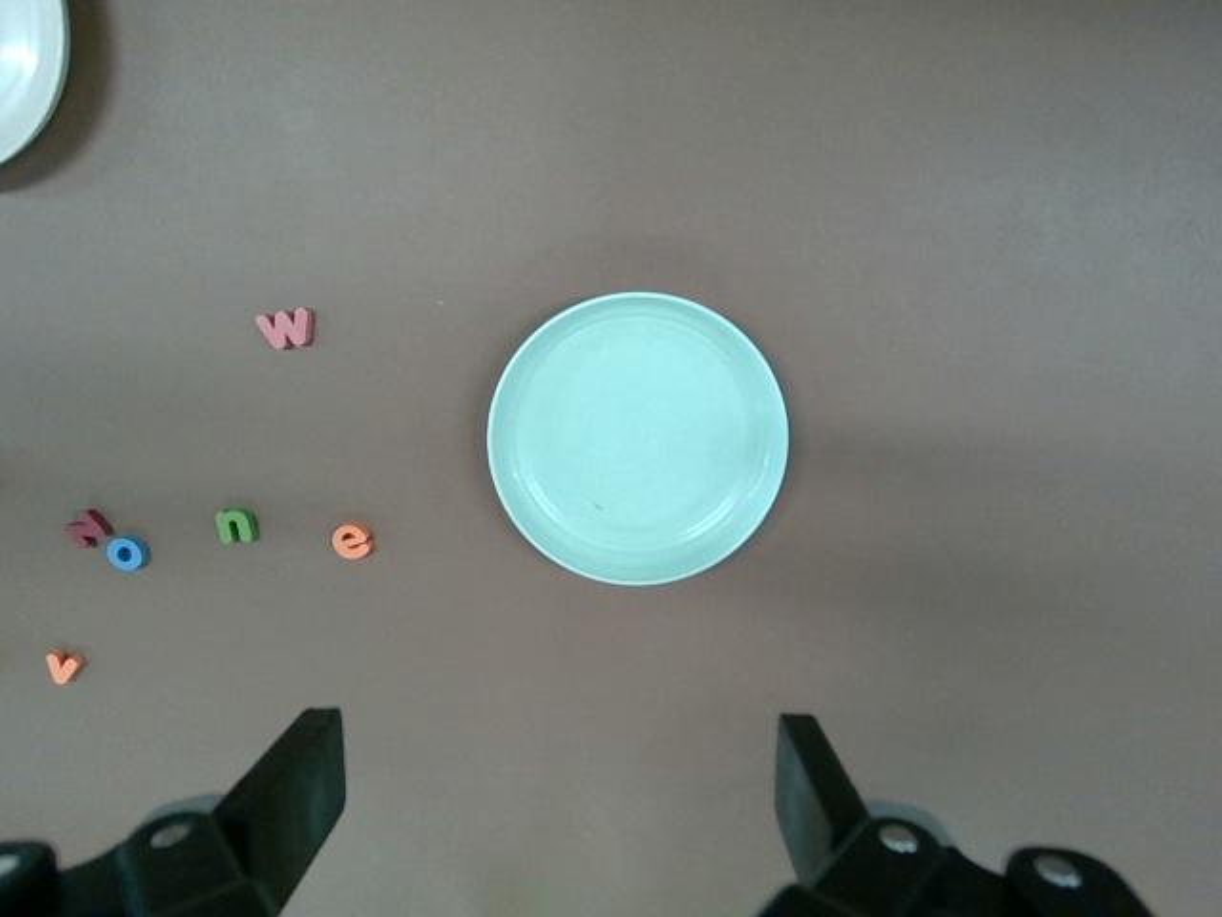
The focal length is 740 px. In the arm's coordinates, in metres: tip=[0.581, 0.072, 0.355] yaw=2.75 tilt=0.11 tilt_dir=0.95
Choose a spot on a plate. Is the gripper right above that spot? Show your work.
Plate: at (638, 428)
Going straight down, the gripper lands at: (606, 434)
Gap right in the picture ≈ 0.021 m
Gap up in the picture ≈ 0.003 m
Picture right, in the arm's axes = (cos(yaw), sin(yaw)) = (cos(2.75), sin(2.75)) = (-0.924, 0.382)
Picture up, in the arm's axes = (-sin(yaw), cos(yaw)) = (-0.382, -0.924)
Move = gap right × picture right + gap up × picture up = 0.021 × (-0.924, 0.382) + 0.003 × (-0.382, -0.924) = (-0.021, 0.005) m
Target = tip + move = (0.581, 0.072) + (-0.021, 0.005) = (0.560, 0.077) m
Length of the move = √((-0.021)² + 0.005²) = 0.022 m
Lined up (within 0.02 m)? 0.022 ≥ 0.02, so no
